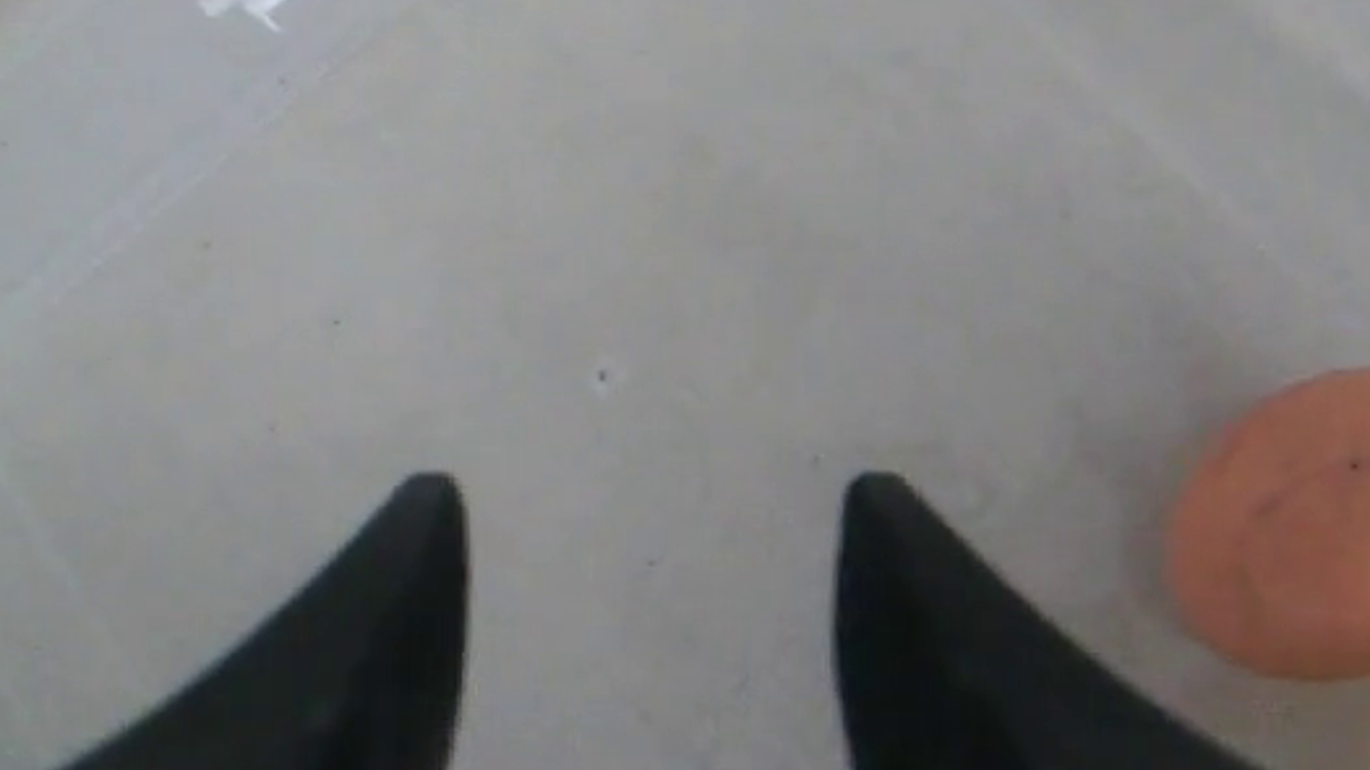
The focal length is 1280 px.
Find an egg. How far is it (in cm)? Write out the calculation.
Pixel: (1345, 520)
Endpoints: (1333, 371), (1333, 679)
Size in the image = 679 − 371 = 308 px
Real size ≈ 4.7 cm
Distance = focal length × real size / size in the image = 1280 × 4.7 / 308 = 19.5 cm
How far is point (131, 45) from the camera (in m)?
0.305
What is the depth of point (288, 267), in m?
0.286
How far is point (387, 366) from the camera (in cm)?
27.6
